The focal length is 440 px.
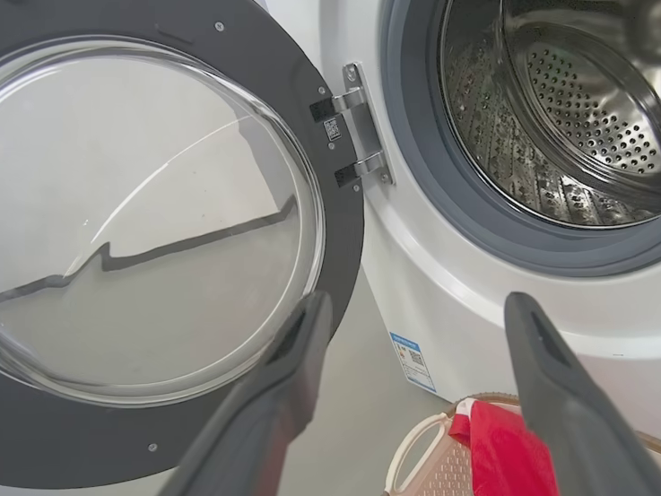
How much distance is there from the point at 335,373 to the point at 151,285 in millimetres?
485

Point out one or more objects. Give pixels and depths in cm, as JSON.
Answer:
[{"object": "little blue label", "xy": [412, 359], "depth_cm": 64.3}]

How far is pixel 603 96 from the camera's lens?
517mm

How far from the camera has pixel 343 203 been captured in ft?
1.573

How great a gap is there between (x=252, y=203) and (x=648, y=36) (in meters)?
0.489

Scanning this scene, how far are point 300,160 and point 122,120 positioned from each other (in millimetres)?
157

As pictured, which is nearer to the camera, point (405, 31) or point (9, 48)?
point (9, 48)

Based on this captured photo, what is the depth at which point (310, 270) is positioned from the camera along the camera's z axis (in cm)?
47.7

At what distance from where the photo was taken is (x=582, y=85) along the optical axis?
0.526 meters

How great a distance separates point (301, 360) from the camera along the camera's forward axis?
0.277ft

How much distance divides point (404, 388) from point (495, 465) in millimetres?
331

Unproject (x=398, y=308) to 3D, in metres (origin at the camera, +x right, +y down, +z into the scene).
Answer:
(0.094, 0.084, 0.597)

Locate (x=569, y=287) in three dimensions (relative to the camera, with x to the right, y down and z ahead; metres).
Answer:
(0.219, 0.037, 0.376)

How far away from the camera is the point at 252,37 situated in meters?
0.393

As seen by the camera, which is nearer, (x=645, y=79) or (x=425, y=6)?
(x=425, y=6)

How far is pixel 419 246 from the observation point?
51.2 centimetres

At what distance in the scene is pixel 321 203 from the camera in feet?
1.523

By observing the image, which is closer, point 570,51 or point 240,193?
point 240,193
